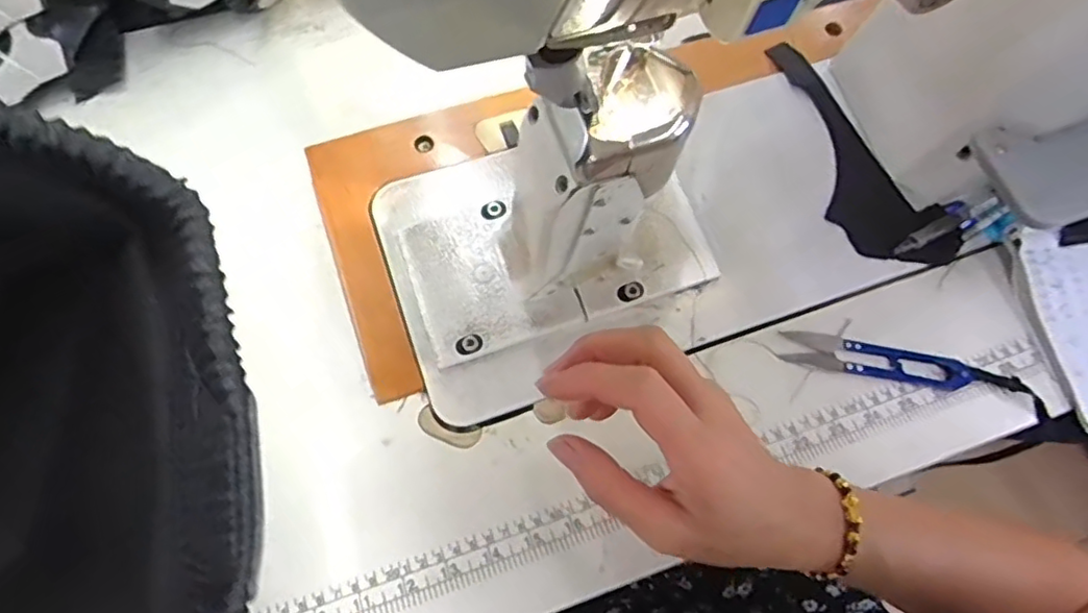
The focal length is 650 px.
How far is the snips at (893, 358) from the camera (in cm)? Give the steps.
Edges: (781, 336), (972, 369)
Real size ≈ 12.6 cm
Apparent size = sqrt((972 - 781)^2 + (369 - 336)^2) = 194 px
Distance = focal length * real size / apparent size = 650 * 12.6 / 194 = 42.2 cm
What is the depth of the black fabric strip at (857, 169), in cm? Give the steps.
Edges: (765, 52), (954, 259)
Real size ≈ 20.5 cm
Apparent size = sqrt((954 - 765)^2 + (259 - 52)^2) = 280 px
Distance = focal length * real size / apparent size = 650 * 20.5 / 280 = 47.6 cm
